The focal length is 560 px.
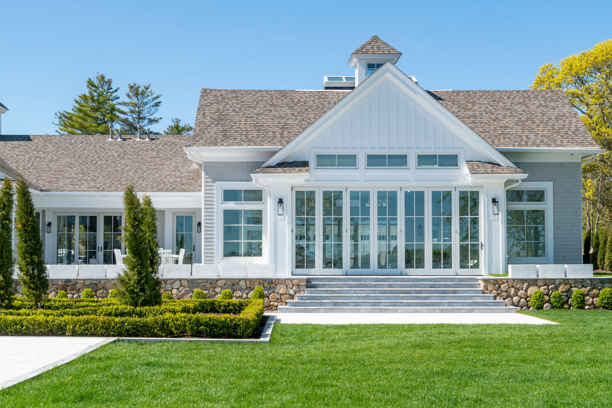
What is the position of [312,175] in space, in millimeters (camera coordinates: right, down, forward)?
(186, -774, 15422)

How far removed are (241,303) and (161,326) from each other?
276 centimetres

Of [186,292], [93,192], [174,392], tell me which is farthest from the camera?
[93,192]

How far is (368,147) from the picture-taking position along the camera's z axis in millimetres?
15594

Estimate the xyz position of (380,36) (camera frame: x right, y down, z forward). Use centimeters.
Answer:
(276, -622, 2089)

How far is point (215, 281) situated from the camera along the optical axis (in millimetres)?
14391

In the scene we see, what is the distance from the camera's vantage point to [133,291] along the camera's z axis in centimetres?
1095

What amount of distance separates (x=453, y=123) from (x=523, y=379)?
384 inches

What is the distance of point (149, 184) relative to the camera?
18.5 meters

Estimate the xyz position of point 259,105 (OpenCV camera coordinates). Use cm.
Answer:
(-151, -320, 1823)

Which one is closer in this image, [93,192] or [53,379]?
[53,379]

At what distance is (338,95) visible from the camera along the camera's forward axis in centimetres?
1917

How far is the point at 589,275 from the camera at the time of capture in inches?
568

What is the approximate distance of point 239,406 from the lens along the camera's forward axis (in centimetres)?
566

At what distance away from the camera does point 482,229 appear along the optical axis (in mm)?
15336

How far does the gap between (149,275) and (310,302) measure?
4.33 meters

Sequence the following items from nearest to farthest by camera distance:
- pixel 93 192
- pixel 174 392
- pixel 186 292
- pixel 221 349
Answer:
pixel 174 392, pixel 221 349, pixel 186 292, pixel 93 192

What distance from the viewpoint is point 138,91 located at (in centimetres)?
4581

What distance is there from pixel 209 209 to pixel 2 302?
6146 mm

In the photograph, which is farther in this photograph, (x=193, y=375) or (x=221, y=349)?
(x=221, y=349)

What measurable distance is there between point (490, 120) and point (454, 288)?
19.7ft

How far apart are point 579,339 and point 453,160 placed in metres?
7.04

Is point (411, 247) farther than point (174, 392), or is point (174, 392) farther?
point (411, 247)
